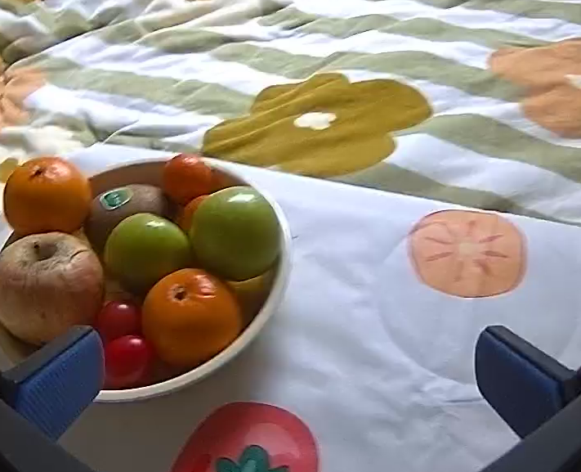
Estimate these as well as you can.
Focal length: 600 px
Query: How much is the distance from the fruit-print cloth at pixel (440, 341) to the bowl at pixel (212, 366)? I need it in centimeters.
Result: ~13.4 centimeters
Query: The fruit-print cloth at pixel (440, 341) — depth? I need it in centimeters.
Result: ~34.9 centimeters
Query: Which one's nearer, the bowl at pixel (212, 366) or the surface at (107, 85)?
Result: the bowl at pixel (212, 366)
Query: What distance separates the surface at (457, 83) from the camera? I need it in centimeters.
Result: ~81.9 centimeters
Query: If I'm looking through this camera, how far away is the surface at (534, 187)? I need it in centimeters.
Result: ~67.5 centimeters
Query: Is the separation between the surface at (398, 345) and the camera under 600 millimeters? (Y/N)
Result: Y
